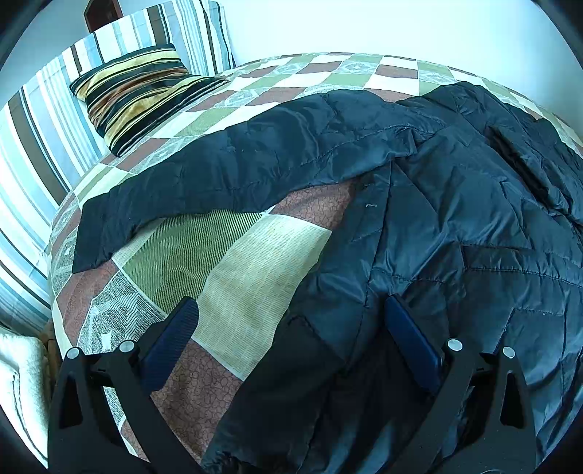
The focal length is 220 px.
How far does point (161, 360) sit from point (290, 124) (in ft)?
0.708

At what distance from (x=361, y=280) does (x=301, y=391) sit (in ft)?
0.192

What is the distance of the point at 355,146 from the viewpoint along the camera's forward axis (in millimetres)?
161

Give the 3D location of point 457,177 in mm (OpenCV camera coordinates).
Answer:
(117, -41, 120)

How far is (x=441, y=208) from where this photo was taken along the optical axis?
116mm

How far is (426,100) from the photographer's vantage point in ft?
0.720

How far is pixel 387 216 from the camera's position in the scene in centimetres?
12.1

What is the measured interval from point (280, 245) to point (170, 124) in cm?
43.0

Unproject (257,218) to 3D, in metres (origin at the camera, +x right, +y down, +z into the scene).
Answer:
(-0.024, -0.012, 0.160)

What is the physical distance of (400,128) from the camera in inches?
6.19

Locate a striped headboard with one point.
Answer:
(36, 139)

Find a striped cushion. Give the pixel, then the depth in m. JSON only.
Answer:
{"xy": [146, 88], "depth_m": 0.408}

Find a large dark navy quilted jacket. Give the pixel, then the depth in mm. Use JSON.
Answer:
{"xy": [456, 226], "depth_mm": 108}

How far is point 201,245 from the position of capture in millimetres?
153

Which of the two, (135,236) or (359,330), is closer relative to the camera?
(359,330)

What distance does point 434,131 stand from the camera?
15.8cm

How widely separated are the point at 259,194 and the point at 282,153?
0.047 metres

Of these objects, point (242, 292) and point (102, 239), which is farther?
point (102, 239)

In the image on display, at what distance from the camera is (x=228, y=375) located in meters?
0.097

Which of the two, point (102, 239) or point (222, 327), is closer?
point (222, 327)
